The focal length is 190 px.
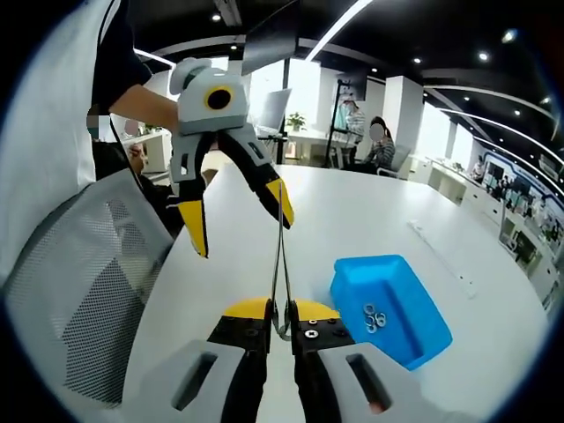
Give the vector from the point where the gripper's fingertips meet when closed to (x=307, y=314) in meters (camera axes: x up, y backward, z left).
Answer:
(0.010, 0.038, -0.009)

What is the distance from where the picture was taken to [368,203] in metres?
0.531

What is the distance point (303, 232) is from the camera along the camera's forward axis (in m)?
0.370

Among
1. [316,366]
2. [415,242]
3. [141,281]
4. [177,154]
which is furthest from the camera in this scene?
[415,242]

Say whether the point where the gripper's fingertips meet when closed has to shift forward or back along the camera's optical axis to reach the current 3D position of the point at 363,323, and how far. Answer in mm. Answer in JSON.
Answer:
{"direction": "forward", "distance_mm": 26}

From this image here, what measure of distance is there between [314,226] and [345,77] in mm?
1965

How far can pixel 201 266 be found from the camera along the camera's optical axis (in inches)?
10.28

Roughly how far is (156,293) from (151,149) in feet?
11.175

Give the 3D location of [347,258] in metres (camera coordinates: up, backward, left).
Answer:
(-0.058, -0.233, -0.086)

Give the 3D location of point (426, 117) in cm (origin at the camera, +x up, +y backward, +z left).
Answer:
(258.4, -331.7, -377.1)

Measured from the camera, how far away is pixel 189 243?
302mm

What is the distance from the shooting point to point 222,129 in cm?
18.1

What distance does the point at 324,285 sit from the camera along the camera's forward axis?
0.838ft

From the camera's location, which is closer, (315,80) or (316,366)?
(316,366)

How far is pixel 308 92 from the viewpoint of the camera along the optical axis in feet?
11.725

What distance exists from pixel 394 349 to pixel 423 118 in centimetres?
546.8

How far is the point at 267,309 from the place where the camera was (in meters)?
0.093

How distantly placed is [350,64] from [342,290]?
4891 mm

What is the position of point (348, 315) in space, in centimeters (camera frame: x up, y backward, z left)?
(-11.5, -18.4, -7.5)

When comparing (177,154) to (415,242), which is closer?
(177,154)

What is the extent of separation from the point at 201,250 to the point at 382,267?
24.7 cm

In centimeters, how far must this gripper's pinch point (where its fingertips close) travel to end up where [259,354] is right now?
7.2

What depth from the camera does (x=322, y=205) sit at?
483 millimetres

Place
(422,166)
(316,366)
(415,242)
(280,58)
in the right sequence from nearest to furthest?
(316,366) < (415,242) < (280,58) < (422,166)

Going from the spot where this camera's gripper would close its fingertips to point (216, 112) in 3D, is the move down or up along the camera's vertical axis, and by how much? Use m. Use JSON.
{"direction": "up", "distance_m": 0.164}

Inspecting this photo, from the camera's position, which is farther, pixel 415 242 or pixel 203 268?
pixel 415 242

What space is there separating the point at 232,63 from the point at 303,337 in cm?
486.0
